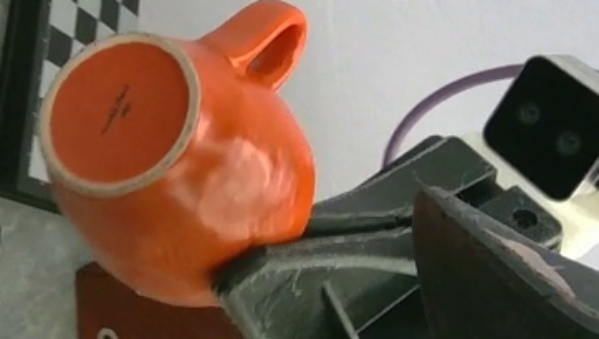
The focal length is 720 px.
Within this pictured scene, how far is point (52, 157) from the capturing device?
0.149 meters

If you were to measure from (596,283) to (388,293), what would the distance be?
127 mm

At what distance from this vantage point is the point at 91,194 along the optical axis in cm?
14.4

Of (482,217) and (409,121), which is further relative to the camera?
(409,121)

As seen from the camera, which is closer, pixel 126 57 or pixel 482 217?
pixel 482 217

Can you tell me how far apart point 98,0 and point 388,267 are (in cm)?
57.6

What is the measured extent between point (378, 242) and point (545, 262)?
0.095 m

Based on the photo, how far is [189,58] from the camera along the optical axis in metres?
0.150

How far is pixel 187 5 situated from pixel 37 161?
0.994 ft

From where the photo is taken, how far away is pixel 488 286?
4.44 inches

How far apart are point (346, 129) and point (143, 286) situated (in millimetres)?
625

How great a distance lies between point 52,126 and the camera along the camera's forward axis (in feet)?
0.498

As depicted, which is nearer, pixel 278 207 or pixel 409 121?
pixel 278 207

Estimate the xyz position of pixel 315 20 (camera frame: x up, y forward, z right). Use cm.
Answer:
(16.2, 77.4, 1.6)

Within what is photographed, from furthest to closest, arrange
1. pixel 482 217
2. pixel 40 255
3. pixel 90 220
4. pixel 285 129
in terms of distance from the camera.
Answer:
1. pixel 40 255
2. pixel 285 129
3. pixel 90 220
4. pixel 482 217

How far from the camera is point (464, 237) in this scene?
4.83 inches

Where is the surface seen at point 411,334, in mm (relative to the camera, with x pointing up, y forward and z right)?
(-50, 230, 33)

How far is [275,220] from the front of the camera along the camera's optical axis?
17.1 centimetres

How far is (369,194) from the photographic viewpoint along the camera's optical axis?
0.742 feet

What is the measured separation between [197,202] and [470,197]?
0.123m

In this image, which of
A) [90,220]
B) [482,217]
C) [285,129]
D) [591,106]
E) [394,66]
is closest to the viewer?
[482,217]

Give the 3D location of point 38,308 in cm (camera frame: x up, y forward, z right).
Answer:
(-12.8, 64.2, -23.9)

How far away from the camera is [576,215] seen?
267 millimetres
